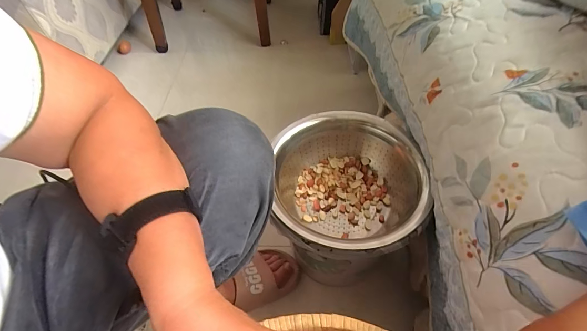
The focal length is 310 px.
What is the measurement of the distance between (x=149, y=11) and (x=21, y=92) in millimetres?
1078

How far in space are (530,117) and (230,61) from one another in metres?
1.275

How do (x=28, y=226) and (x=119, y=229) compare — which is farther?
(x=28, y=226)

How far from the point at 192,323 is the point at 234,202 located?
134mm

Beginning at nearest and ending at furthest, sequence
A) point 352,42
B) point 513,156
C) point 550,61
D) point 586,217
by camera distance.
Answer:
point 586,217 < point 513,156 < point 550,61 < point 352,42

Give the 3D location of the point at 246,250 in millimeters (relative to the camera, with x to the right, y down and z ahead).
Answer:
(-60, 109, 396)

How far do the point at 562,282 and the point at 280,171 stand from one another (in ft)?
1.319

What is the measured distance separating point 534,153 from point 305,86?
1.022m

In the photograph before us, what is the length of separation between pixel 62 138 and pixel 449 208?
0.394m

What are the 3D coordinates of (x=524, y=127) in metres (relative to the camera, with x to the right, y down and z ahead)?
(0.232, -0.038, 0.311)

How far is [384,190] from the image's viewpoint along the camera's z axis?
0.550 meters

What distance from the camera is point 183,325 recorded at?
0.660 feet

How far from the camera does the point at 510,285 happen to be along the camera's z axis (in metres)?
0.265

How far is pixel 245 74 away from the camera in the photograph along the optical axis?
1344 mm

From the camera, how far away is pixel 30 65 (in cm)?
21.7

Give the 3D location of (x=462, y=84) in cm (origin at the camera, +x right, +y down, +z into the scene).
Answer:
(21.0, -10.0, 38.5)

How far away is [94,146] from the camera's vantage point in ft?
0.817

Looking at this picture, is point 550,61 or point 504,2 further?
point 504,2

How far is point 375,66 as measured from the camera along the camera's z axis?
711mm

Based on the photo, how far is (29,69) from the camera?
21.5 centimetres

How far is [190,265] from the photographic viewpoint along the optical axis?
22.9cm

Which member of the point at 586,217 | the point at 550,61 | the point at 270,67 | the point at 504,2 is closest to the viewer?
the point at 586,217

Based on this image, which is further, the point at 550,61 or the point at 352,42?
the point at 352,42
